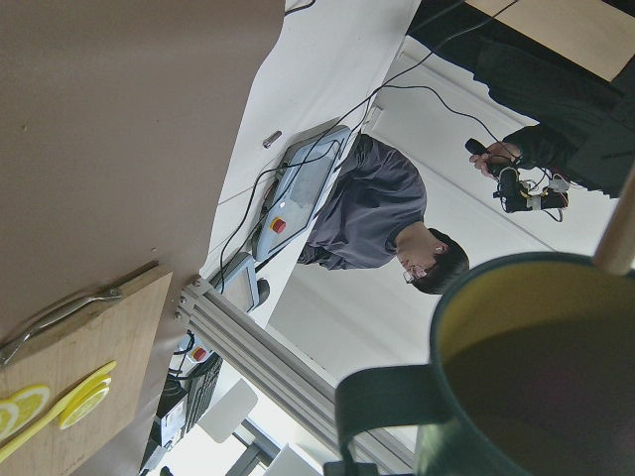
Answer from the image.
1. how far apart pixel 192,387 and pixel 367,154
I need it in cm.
87.5
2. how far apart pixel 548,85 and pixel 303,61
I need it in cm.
74.4
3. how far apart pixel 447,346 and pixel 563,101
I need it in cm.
118.7
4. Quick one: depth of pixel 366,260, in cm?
176.8
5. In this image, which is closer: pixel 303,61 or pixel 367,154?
pixel 303,61
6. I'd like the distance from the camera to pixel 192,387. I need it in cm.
123.6
